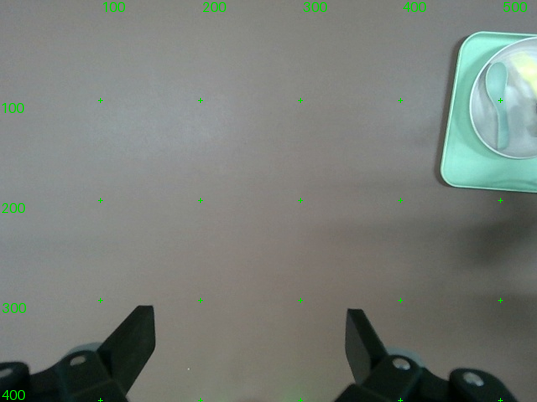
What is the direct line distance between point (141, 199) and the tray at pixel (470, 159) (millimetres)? 620
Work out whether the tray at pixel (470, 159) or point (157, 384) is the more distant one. point (157, 384)
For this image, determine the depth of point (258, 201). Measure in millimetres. 618
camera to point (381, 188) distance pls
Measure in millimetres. 608
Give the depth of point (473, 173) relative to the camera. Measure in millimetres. 596
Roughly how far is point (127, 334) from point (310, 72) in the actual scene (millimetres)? 551
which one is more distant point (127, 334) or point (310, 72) point (310, 72)
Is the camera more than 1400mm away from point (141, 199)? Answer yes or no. No
